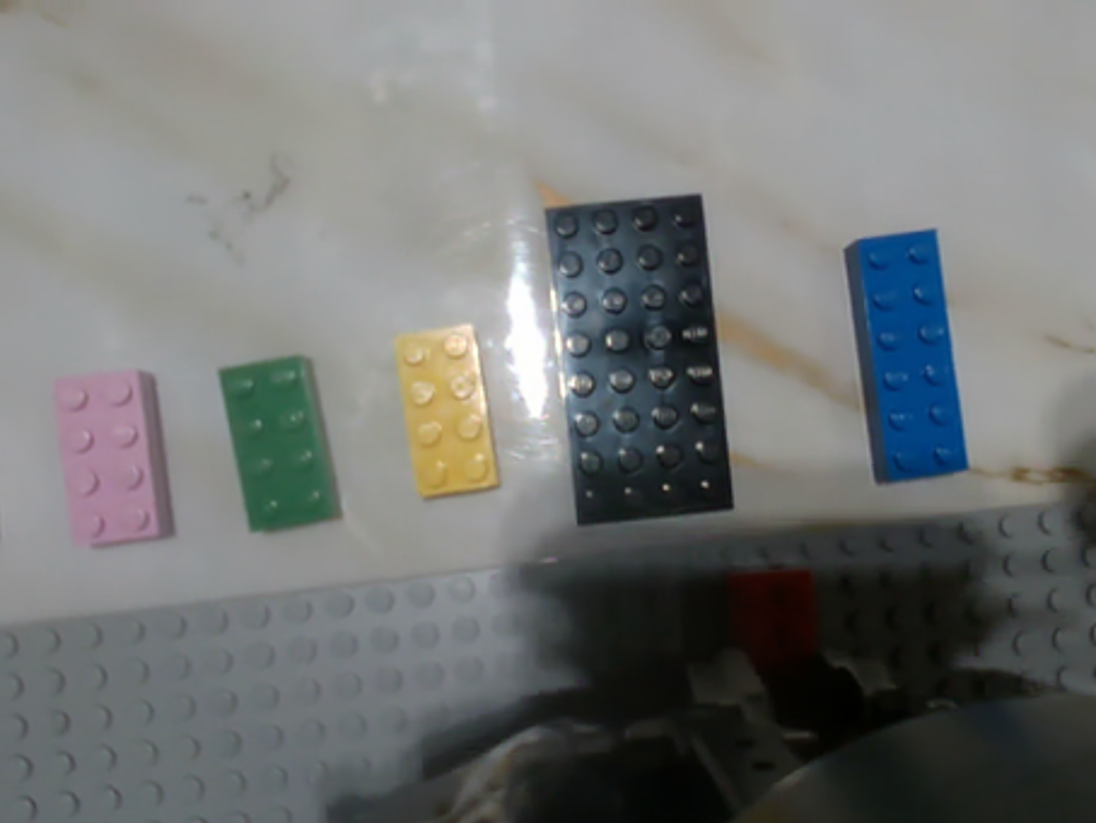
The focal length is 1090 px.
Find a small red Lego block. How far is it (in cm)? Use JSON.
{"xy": [773, 604], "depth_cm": 21.8}
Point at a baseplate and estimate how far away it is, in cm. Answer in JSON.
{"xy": [150, 737], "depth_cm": 21.4}
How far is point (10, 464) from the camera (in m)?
0.214
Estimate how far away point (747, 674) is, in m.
0.214
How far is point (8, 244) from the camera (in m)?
0.215
